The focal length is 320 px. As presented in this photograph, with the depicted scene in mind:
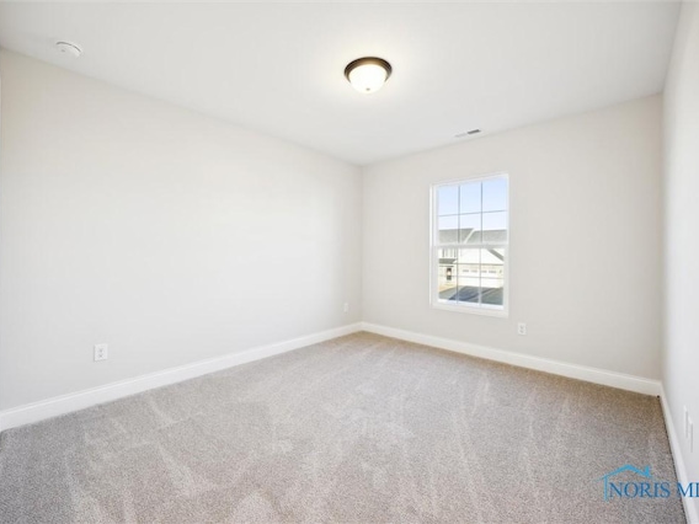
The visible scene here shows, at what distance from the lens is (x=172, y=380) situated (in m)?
2.84

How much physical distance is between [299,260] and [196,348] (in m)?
1.54

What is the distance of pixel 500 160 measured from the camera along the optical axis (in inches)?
140

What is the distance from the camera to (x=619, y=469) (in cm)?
181

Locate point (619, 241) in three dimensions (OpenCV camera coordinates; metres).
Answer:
(2.35, -0.18, 2.89)

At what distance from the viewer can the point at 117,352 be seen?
2.54 meters

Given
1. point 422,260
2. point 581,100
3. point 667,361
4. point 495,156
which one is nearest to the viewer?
point 667,361

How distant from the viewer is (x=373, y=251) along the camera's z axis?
4.75 meters

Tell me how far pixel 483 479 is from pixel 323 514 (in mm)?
861

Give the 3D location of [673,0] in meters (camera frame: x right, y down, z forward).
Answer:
(1.71, -1.38, 1.75)

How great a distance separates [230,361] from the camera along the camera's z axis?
10.7ft

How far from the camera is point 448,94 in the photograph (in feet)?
8.85

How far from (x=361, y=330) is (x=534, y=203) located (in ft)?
9.13

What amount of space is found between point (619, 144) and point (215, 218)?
372 centimetres

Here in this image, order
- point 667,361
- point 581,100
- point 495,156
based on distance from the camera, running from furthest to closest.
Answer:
point 495,156 > point 581,100 > point 667,361

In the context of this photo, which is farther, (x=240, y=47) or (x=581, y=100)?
(x=581, y=100)

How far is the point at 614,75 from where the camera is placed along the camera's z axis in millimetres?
2447

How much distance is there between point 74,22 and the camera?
6.13ft

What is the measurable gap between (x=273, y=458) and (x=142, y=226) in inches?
82.8

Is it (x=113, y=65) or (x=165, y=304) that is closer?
(x=113, y=65)

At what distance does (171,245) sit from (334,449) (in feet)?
7.13

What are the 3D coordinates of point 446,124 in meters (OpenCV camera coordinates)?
(0.98, -1.39, 3.31)

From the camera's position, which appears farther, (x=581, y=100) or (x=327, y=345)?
(x=327, y=345)
